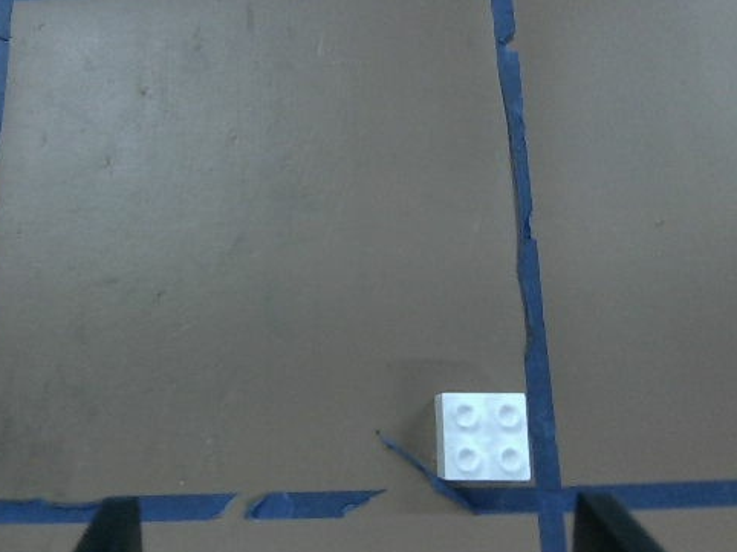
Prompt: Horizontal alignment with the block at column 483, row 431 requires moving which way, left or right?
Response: Relative to the gripper, the block at column 483, row 431 is on the right.

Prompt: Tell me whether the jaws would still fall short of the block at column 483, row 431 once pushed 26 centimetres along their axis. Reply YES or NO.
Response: NO

